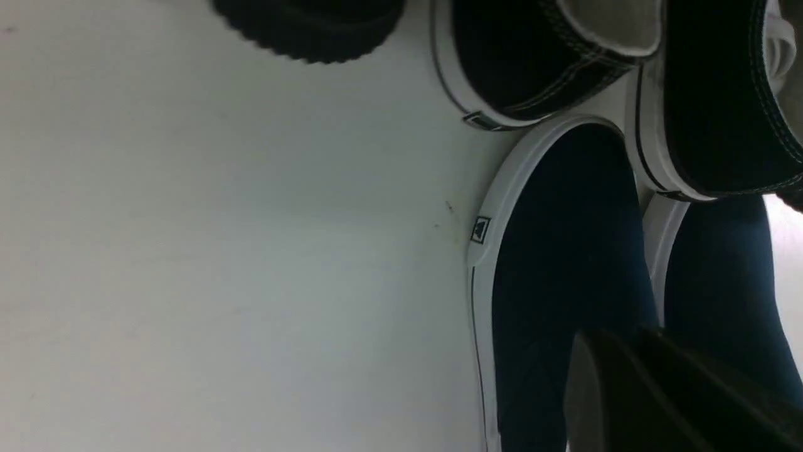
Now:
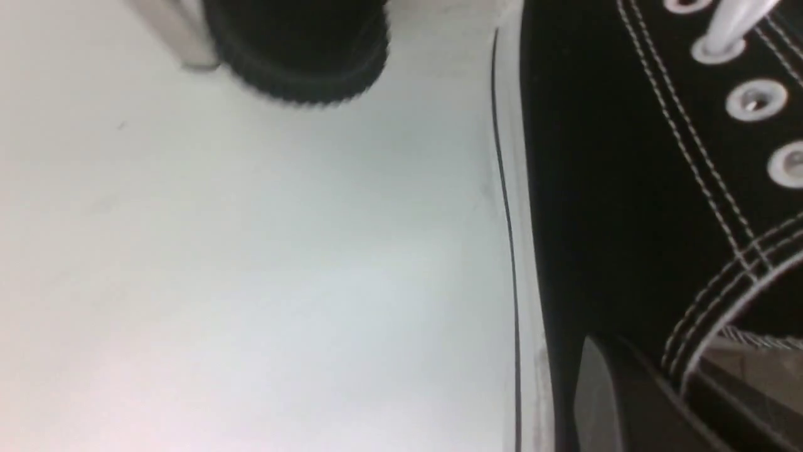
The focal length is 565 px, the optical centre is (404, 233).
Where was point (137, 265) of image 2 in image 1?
out of view
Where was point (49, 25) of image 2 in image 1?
out of view
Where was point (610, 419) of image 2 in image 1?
on the gripper
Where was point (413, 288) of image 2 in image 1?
[350, 307]
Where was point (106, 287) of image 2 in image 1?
out of view
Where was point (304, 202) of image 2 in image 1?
[233, 181]
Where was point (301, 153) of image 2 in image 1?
[239, 119]
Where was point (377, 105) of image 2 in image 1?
[343, 80]
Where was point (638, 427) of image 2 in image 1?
on the gripper
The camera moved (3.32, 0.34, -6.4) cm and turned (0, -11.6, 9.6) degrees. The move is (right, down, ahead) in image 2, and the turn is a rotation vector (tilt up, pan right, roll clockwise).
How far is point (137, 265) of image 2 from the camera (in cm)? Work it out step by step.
Match in image 1: out of view, so can't triangulate
Depth ≈ 34.7 cm
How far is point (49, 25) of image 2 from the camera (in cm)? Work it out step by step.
Match in image 1: out of view, so can't triangulate
Depth ≈ 34.9 cm
